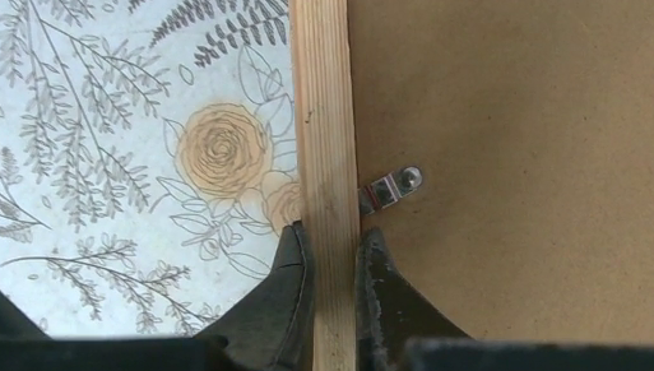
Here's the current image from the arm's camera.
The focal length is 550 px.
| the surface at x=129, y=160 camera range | 9.3in |
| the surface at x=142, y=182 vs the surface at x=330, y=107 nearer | the surface at x=330, y=107 |
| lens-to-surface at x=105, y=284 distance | 9.4in |
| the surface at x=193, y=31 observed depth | 9.0in |
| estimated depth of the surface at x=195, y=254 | 9.1in |
